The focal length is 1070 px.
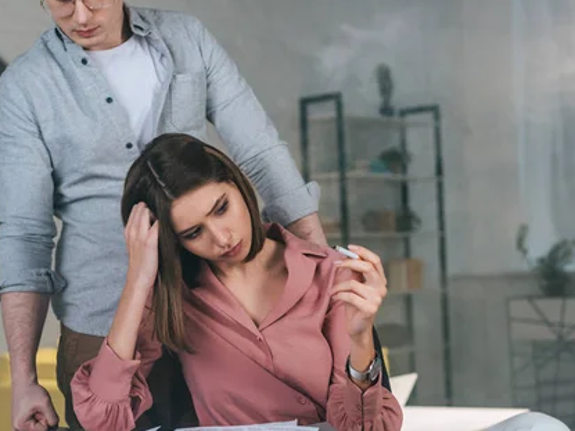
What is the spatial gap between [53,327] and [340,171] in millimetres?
1835

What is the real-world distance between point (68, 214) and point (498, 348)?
12.8 ft

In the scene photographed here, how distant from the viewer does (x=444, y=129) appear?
5828mm

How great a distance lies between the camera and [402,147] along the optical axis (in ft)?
19.7

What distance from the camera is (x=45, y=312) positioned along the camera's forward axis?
6.80 ft

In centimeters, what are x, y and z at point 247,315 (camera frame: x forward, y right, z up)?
(192, -7, -18)

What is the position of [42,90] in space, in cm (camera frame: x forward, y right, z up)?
(209, -48, 24)

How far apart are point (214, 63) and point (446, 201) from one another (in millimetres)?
3771

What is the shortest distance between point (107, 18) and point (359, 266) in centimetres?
80

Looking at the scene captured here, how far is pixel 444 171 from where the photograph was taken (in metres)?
5.85

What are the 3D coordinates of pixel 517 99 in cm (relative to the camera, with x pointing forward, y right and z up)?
(558, 119, 60)

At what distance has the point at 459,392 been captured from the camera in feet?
19.0

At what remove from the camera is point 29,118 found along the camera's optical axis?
6.84 ft

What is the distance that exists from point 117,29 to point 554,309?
150 inches

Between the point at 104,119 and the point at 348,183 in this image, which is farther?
the point at 348,183

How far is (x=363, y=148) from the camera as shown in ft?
20.1

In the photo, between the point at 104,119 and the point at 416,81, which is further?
the point at 416,81

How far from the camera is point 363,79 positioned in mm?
6174

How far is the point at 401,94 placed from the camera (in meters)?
6.02
